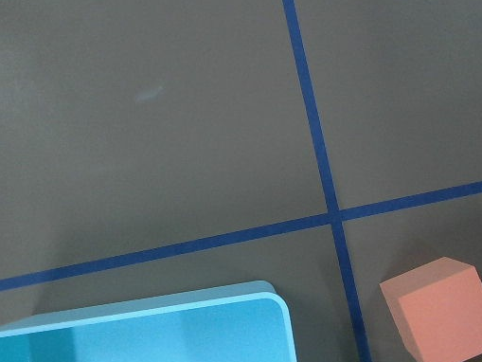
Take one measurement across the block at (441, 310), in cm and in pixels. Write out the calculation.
Real span ≈ 8.0 cm
Edge pixels: (423, 265), (462, 361)
Span in pixels = √((462 − 423)² + (361 − 265)²) = 104 px
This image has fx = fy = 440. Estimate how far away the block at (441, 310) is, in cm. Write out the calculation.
Distance from the camera = focal length × real span ÷ span in pixels = 440 × 8.0 ÷ 104 = 33.8 cm
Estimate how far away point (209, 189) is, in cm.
39.9
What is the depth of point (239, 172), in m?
0.399
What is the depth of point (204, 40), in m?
0.406
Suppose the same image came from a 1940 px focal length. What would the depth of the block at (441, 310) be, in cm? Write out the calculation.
Distance from the camera = focal length × real span ÷ span in pixels = 1940 × 8.0 ÷ 104 = 149.2 cm
